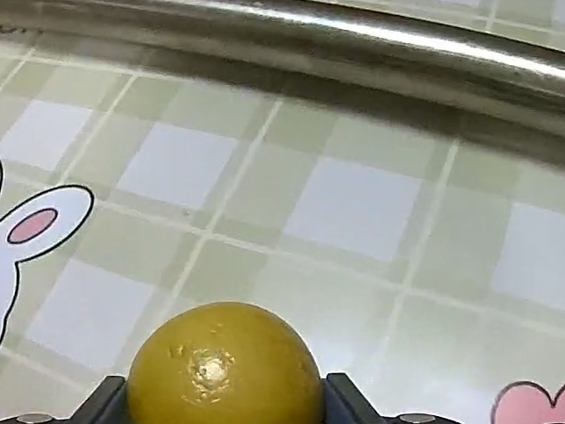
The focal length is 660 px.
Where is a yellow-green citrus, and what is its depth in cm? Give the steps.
Pixel: (225, 399)
Edge pixels: (127, 402), (324, 402)
Apparent size = 324 - 127 = 197 px
Actual size ≈ 4.1 cm
Distance = focal length · actual size / apparent size = 660 · 4.1 / 197 = 13.7 cm
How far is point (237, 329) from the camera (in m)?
0.134
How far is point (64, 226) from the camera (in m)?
0.230
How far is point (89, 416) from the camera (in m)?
0.119
